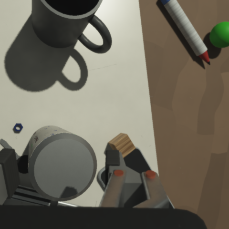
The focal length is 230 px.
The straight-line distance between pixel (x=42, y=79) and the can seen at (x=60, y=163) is 16 cm.
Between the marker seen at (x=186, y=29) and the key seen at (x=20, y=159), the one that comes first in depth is the key.
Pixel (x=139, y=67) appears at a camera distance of 34 cm.
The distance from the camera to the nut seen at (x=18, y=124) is 28 cm.
